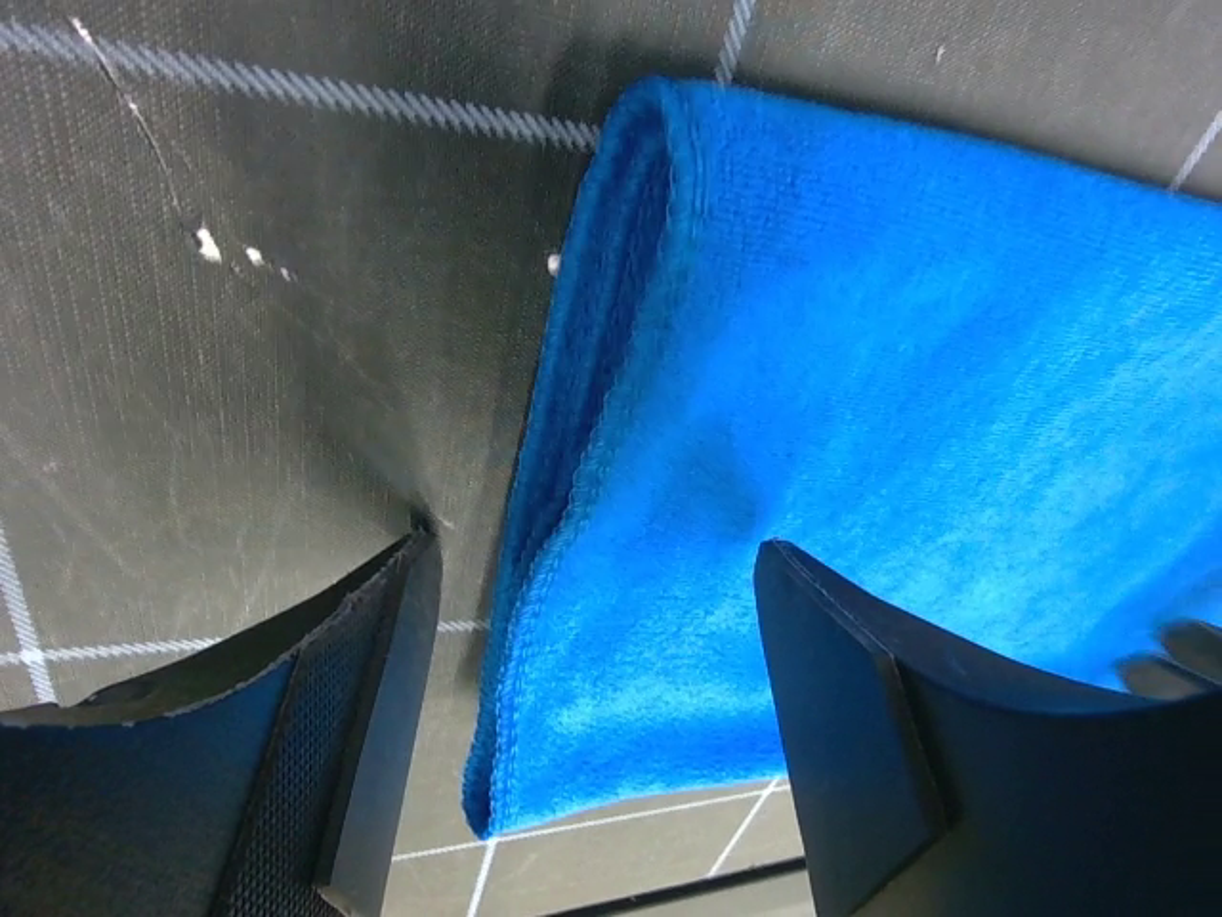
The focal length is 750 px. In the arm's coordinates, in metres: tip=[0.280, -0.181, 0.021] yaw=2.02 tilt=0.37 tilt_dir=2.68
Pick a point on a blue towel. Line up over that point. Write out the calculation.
Blue towel: pixel (909, 352)
Where the gripper would land: (596, 554)
Gap right in the image ≈ 0.058 m
Gap up in the image ≈ 0.038 m
Image right, in the arm's axes = (cos(yaw), sin(yaw)) = (cos(2.02), sin(2.02)) = (-0.434, 0.901)
Image up, in the arm's axes = (-sin(yaw), cos(yaw)) = (-0.901, -0.434)
Move = gap right × image right + gap up × image up = 0.058 × (-0.434, 0.901) + 0.038 × (-0.901, -0.434) = (-0.059, 0.036) m
Goal = tip + move = (0.280, -0.181) + (-0.059, 0.036) = (0.221, -0.145) m
Distance to move = √((-0.059)² + 0.036²) = 0.069 m
Lined up before moving (within 0.02 m)? 0.069 ≥ 0.02, so no
